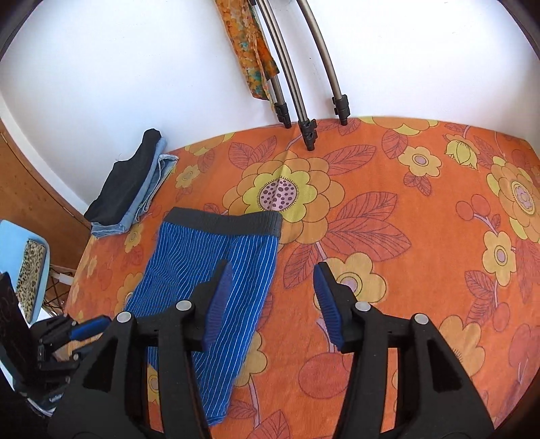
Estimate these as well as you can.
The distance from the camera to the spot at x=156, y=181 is 417 millimetres.
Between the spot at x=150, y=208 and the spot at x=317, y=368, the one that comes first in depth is the spot at x=317, y=368.
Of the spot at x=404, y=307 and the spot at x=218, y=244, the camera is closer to the spot at x=404, y=307.
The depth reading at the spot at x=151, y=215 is 364 millimetres.
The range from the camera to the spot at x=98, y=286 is 313 millimetres.
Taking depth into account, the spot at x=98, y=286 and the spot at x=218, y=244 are 339 millimetres apart.
